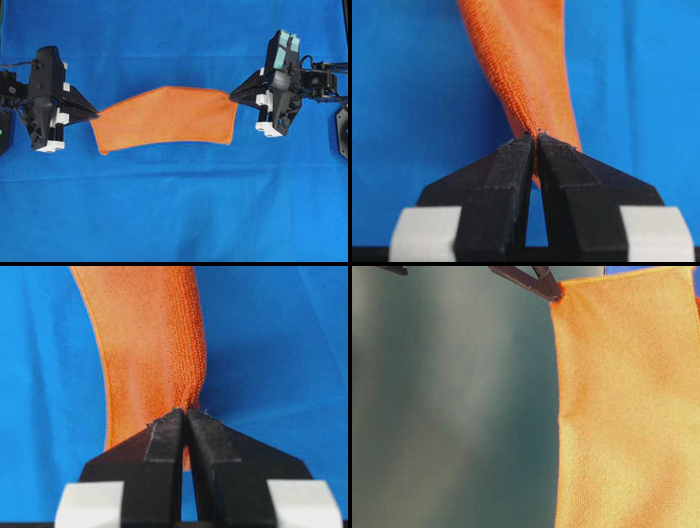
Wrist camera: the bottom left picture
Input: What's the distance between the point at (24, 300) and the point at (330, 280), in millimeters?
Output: 317 mm
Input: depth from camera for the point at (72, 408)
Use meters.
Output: About 0.337 m from the camera.
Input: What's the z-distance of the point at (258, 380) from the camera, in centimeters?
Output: The point at (258, 380) sits about 33.0 cm away.
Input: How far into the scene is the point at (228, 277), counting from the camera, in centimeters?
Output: About 36.4 cm from the camera.
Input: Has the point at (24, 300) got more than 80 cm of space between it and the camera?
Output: no
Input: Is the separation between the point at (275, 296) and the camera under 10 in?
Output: no
